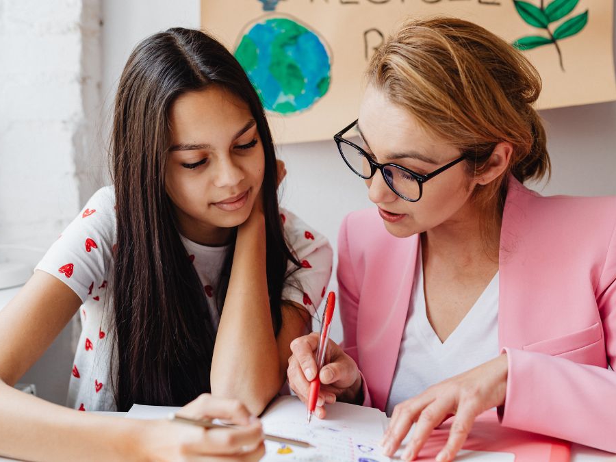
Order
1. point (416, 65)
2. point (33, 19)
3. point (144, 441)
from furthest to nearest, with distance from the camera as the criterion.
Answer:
point (33, 19), point (416, 65), point (144, 441)

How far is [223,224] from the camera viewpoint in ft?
3.81

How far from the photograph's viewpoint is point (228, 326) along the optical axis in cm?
112

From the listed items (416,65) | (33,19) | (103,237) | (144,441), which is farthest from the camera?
(33,19)

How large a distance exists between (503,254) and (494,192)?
0.11 m

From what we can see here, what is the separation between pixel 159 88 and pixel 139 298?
0.36 m

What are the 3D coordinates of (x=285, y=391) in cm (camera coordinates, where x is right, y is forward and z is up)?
(-5, 144, -35)

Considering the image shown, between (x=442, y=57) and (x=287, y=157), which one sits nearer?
(x=442, y=57)

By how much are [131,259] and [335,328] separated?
2.31 feet

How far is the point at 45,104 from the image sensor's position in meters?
1.55

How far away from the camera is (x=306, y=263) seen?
130cm

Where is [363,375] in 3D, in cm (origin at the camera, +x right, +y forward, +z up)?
(10, 119, -26)

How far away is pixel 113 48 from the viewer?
5.42 feet

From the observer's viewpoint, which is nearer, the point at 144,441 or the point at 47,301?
the point at 144,441

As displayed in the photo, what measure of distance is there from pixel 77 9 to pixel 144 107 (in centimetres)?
58

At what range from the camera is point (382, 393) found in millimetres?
1165

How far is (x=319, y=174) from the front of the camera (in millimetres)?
1660

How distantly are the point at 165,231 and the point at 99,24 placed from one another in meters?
0.74

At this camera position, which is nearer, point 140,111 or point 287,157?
point 140,111

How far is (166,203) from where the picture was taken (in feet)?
3.80

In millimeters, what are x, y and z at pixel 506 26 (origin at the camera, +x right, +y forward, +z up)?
(456, 1513, 471)

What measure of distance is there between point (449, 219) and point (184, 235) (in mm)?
503

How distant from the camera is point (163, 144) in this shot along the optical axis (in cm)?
109
